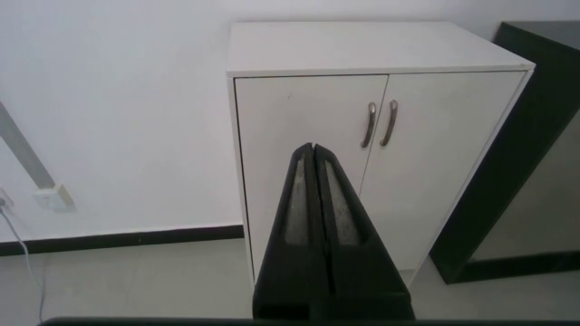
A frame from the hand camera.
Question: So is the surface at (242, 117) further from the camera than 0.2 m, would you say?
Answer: Yes.

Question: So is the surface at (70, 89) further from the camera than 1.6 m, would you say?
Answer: No.

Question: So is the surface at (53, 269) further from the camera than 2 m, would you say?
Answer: No.

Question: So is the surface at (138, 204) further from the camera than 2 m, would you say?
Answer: No.

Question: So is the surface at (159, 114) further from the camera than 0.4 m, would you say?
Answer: Yes.

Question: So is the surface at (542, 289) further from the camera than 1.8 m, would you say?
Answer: No.

